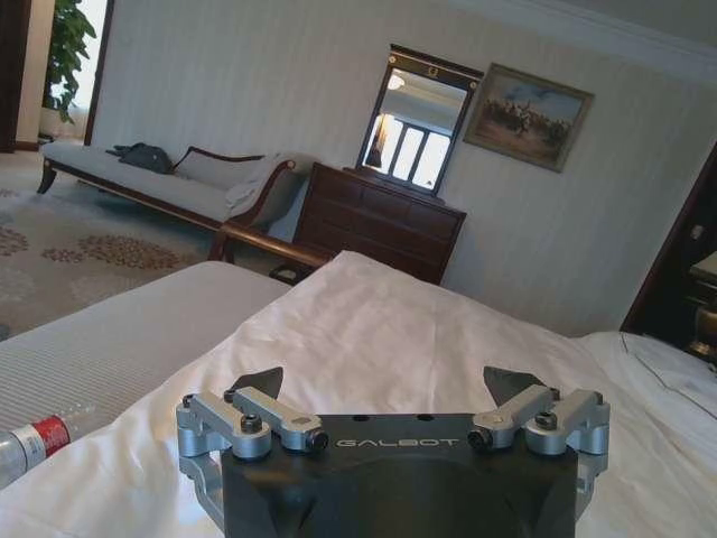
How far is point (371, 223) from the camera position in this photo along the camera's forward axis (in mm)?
3232

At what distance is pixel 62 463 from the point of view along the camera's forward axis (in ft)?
1.46

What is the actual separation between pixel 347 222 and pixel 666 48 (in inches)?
102.61

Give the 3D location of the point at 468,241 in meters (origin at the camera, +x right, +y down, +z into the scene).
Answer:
(0.879, -0.270, 3.617)

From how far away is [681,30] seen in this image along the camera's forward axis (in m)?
2.98

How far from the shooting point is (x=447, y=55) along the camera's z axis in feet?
11.01

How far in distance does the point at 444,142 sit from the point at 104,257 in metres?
2.50

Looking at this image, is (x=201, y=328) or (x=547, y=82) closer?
(x=201, y=328)

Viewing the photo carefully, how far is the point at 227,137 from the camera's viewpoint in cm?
369.6

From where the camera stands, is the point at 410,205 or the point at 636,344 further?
the point at 410,205

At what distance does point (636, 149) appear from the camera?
10.878 feet

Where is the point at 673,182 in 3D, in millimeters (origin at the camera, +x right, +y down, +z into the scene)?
(2365, -699, 3324)

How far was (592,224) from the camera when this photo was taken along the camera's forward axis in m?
3.46

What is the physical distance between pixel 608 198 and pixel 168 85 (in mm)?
3677

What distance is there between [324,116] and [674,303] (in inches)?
120.77

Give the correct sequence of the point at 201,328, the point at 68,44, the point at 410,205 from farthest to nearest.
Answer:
the point at 68,44
the point at 410,205
the point at 201,328

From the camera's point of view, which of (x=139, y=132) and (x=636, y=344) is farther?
(x=139, y=132)

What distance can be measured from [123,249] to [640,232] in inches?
146.85

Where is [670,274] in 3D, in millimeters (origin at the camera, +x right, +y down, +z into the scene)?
(2333, -3, 3315)

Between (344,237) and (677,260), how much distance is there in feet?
8.20

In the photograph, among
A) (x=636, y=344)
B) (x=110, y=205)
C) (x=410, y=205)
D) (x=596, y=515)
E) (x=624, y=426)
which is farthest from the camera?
(x=110, y=205)

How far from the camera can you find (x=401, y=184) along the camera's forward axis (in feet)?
11.70

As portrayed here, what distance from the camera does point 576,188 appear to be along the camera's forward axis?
3.43 metres
